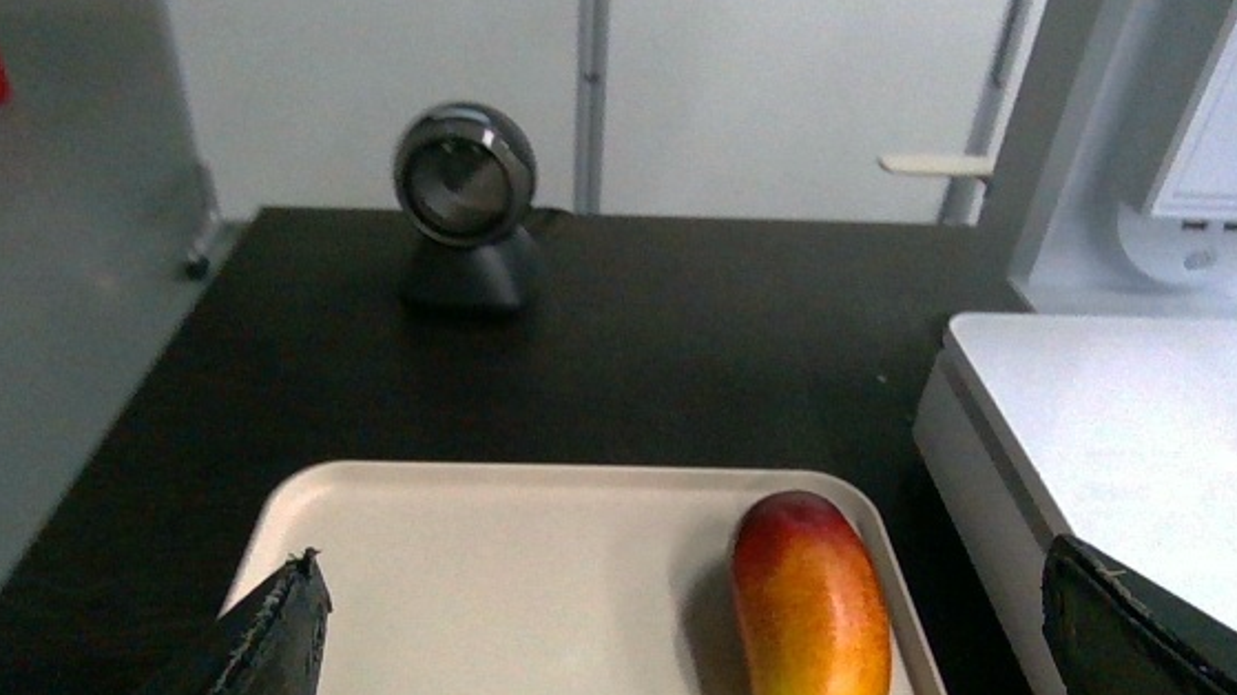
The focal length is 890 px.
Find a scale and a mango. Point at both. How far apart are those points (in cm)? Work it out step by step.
Scale: pixel (1171, 71), depth ~ 43.0 cm
Mango: pixel (813, 618), depth ~ 33.2 cm
Difference in the image plane ~ 31.0 cm
Depth difference = 43.0 - 33.2 = 9.8 cm
Distance = sqrt(difference in the image plane**2 + depth difference**2) = sqrt(31.0**2 + 9.8**2) = 32.5 cm
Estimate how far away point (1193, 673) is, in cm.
7.6
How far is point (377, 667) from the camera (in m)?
0.370
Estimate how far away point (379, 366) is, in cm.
53.8
